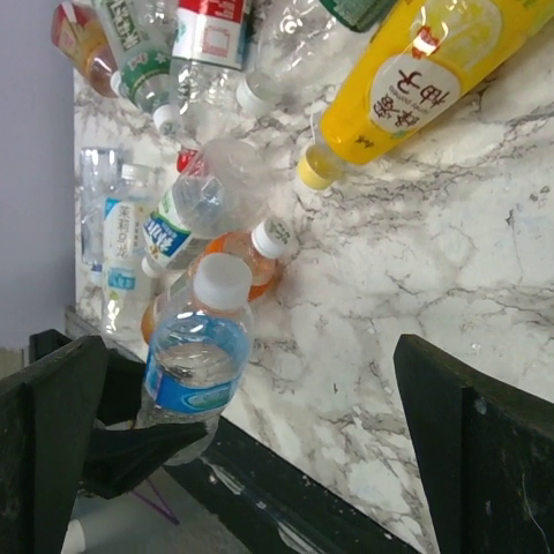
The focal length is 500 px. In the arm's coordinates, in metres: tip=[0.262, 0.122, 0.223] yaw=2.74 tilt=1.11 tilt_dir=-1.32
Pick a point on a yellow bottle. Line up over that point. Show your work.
Yellow bottle: at (444, 40)
Spot straight below the gripper: (541, 290)
Offset right in the image ≈ -0.026 m
Offset up in the image ≈ 0.130 m
Image right, in the arm's axes = (cos(yaw), sin(yaw)) = (cos(2.74), sin(2.74)) = (-0.920, 0.391)
Image up, in the arm's axes = (-sin(yaw), cos(yaw)) = (-0.391, -0.920)
Move = offset right × image right + offset up × image up = -0.026 × (-0.920, 0.391) + 0.130 × (-0.391, -0.920) = (-0.027, -0.130) m
Target = tip + move = (0.262, 0.122) + (-0.027, -0.130) = (0.235, -0.008) m
Distance to move = √((-0.027)² + (-0.130)²) = 0.133 m
Already lined up (within 0.02 m)? 0.133 ≥ 0.02, so no
